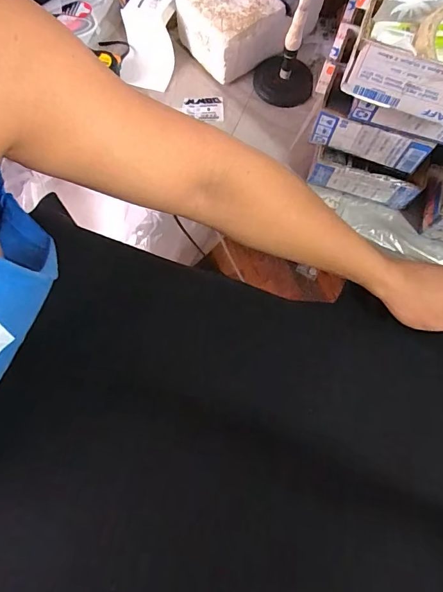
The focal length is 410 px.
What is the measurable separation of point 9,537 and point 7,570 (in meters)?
0.024

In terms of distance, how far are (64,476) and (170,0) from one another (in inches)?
26.70

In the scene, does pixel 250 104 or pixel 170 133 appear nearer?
pixel 170 133

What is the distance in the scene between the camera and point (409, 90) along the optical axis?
0.367 meters

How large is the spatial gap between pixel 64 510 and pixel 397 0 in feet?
2.048

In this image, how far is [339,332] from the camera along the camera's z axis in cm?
48.0

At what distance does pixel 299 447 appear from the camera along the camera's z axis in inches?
18.98

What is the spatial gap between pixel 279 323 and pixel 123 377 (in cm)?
18.0

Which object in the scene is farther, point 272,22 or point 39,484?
point 272,22

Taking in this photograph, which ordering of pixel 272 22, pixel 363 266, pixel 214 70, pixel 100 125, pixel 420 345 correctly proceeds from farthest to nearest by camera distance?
pixel 214 70, pixel 272 22, pixel 420 345, pixel 363 266, pixel 100 125

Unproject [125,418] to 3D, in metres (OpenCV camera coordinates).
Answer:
(-0.100, 0.117, 0.487)

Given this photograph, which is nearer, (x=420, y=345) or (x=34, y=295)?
(x=34, y=295)

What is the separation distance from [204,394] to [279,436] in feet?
0.286

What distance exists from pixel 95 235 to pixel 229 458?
11.04 inches

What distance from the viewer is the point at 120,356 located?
487mm

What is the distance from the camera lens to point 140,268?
0.483m

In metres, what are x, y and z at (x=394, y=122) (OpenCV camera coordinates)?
(0.214, -0.214, 0.460)

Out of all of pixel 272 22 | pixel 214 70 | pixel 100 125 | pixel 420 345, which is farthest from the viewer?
pixel 214 70

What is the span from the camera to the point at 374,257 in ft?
1.381

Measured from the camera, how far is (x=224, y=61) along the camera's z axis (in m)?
0.598

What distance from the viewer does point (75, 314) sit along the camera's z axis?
47.8 cm

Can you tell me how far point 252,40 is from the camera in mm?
592

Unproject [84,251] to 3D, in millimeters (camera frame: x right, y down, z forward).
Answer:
(-157, -58, 475)
